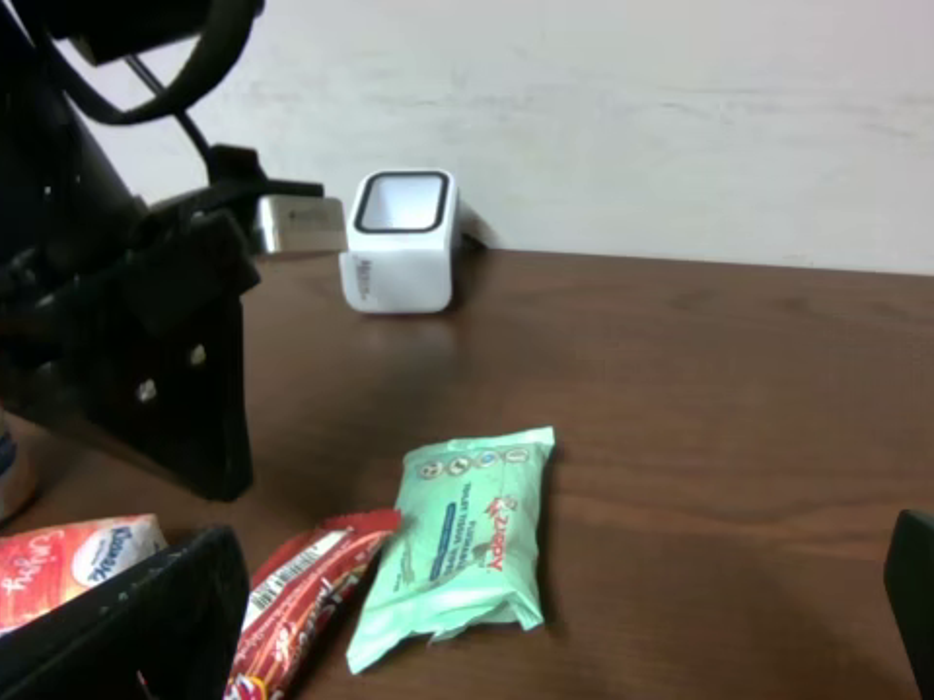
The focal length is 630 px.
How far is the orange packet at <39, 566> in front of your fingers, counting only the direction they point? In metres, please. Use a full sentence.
The forward distance from the fingertips along the approach axis to the orange packet at <39, 566> is 0.134 metres.

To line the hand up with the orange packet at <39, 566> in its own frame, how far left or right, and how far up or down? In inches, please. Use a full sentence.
Aligning the claw with the orange packet at <39, 566> in the gripper's frame takes 8.9 inches left and 5.1 inches down.

